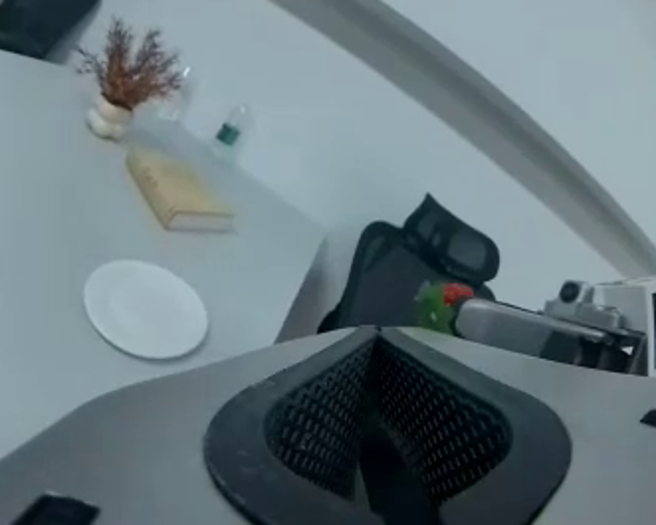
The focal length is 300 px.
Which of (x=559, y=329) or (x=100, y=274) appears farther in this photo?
(x=100, y=274)

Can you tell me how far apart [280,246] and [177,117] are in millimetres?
702

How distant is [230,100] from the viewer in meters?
0.945

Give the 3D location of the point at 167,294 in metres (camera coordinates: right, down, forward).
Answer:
(-0.213, 0.049, 0.393)

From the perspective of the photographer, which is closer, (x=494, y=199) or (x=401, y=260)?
(x=401, y=260)

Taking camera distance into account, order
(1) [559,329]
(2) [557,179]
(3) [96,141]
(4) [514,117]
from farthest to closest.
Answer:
(2) [557,179]
(4) [514,117]
(3) [96,141]
(1) [559,329]

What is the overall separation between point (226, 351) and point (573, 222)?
1.279 meters

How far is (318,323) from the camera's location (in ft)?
3.940

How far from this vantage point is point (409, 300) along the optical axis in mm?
834

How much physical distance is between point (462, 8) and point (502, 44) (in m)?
0.171

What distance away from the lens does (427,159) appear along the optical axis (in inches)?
37.37

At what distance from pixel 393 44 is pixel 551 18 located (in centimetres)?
56.9

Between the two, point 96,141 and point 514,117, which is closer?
point 96,141

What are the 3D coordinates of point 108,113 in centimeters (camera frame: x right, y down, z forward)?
(-50.5, -29.7, 54.6)

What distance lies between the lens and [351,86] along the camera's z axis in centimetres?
88.8

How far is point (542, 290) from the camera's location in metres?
1.081

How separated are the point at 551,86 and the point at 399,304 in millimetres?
852

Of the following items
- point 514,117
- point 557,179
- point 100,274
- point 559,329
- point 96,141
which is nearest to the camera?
point 559,329

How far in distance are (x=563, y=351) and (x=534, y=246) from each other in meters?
1.104

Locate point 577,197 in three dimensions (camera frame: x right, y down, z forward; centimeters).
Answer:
(99.1, -21.1, 93.3)

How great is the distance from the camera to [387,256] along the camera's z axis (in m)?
0.832

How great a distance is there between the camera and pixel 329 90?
90.0 centimetres

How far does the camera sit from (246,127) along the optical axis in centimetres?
97.4
